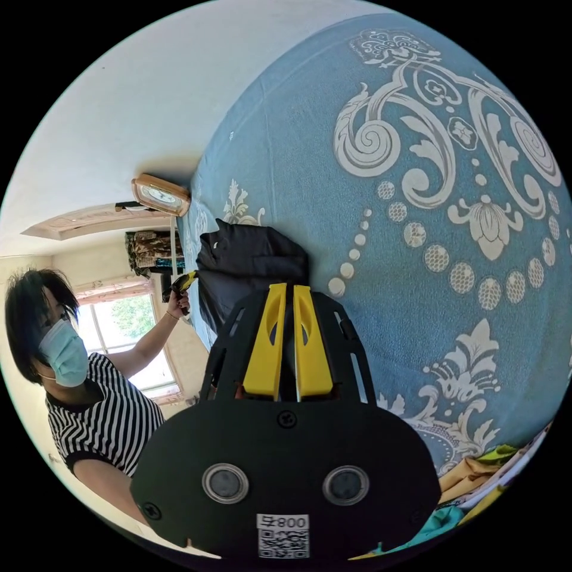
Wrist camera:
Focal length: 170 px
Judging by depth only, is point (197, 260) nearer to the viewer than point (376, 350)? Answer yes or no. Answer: no
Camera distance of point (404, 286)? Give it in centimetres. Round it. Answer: About 12 cm.
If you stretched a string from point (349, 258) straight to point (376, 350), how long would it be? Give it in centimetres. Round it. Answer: Looks like 10 cm.
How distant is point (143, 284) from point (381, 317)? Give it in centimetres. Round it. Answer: About 379 cm apart.
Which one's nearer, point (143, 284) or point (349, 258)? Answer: I'd say point (349, 258).
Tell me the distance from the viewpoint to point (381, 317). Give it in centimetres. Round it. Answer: 14 cm from the camera.
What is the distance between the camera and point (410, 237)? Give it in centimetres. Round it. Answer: 11 cm, roughly.
